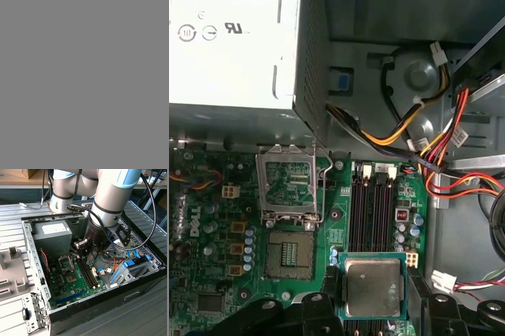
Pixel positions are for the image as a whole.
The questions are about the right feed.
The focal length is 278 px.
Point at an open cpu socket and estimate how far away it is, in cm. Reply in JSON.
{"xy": [291, 255], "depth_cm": 24.0}
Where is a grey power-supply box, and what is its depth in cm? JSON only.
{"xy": [207, 57], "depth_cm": 10.0}
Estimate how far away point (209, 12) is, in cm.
10.0
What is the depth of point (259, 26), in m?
0.101
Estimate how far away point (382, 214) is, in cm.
23.8
